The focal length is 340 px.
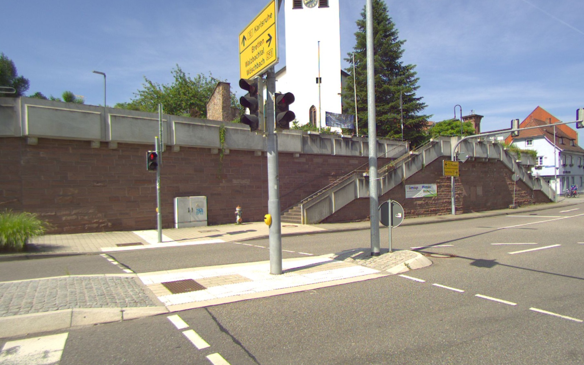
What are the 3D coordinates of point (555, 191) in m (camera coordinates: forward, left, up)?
(44.37, -34.28, -1.17)

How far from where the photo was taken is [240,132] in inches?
670

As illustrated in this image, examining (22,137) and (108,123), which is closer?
(22,137)

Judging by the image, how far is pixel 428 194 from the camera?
22.9 meters

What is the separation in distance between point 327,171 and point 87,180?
12.9 meters

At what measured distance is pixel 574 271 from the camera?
641cm

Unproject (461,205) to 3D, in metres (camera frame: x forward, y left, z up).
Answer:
(25.53, -12.68, -1.67)

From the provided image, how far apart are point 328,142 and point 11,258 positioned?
16.2 m

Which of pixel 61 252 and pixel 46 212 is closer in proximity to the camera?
pixel 61 252

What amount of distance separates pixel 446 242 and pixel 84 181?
12.8m

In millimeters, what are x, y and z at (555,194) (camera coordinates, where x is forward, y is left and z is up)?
(43594, -33619, -1469)

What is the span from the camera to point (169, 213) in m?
14.9

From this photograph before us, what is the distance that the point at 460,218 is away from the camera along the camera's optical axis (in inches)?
809

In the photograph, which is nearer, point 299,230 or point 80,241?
point 80,241

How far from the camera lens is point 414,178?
22.0m

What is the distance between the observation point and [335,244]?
972cm

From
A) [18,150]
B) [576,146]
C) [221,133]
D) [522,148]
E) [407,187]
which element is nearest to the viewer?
[18,150]

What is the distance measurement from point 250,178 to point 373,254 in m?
11.2

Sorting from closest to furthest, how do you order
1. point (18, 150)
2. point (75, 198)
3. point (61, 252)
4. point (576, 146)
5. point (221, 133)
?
point (61, 252), point (18, 150), point (75, 198), point (221, 133), point (576, 146)

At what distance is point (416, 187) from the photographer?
72.3ft

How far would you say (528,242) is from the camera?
394 inches

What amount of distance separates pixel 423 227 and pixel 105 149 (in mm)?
13697

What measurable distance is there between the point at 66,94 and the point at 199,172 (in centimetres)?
586
